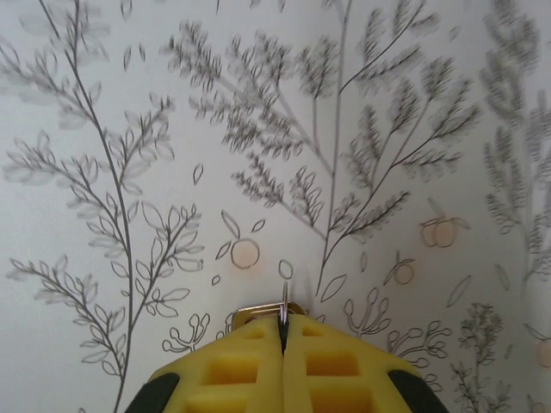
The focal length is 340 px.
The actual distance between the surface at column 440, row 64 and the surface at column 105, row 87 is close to 0.107 meters.
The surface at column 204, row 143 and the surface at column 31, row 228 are 0.053 meters apart.
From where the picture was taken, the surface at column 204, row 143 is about 0.099 meters away.
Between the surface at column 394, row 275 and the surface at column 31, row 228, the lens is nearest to the surface at column 31, row 228.
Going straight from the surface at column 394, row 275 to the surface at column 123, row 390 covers 0.092 meters.
